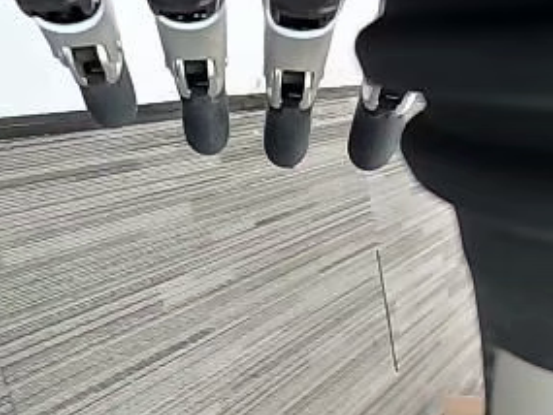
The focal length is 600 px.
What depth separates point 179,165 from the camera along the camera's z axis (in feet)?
2.945

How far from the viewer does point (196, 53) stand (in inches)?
6.10

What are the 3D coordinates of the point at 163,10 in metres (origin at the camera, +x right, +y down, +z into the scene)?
(-0.025, -0.043, 0.140)

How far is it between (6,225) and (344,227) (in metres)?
0.718

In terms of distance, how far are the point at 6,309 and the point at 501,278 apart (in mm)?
691

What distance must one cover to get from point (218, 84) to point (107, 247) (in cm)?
65.1

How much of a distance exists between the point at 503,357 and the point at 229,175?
92.0 centimetres

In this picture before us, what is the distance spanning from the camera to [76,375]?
0.718 meters

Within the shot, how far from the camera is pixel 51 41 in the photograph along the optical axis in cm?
13.4

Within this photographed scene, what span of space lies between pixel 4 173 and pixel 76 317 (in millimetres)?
188

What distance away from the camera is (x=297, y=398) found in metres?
1.061

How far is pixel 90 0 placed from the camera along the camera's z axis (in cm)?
12.6

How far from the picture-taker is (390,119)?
0.159m

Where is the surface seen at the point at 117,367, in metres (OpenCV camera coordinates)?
(-0.208, 0.210, 0.766)

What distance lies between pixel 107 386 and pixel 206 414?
0.189 metres

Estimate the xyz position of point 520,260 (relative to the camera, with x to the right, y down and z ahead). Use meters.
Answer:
(0.024, 0.005, 0.061)

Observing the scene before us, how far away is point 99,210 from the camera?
0.778 metres

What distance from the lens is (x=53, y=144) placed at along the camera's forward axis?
740 millimetres
